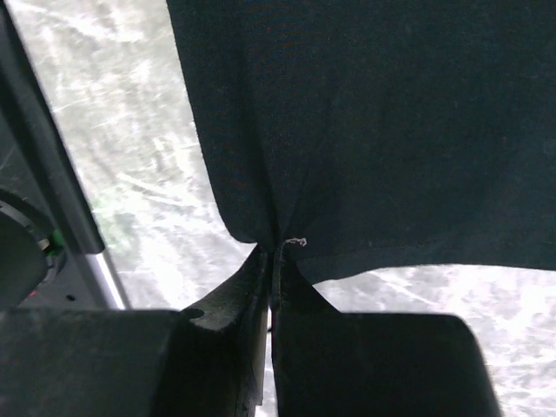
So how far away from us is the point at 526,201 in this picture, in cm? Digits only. 15.4
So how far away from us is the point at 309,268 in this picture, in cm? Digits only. 18.3
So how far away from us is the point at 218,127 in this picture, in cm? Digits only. 14.5
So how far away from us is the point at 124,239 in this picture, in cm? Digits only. 19.7
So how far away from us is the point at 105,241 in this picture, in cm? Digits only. 19.9
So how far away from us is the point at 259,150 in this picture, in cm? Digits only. 14.9
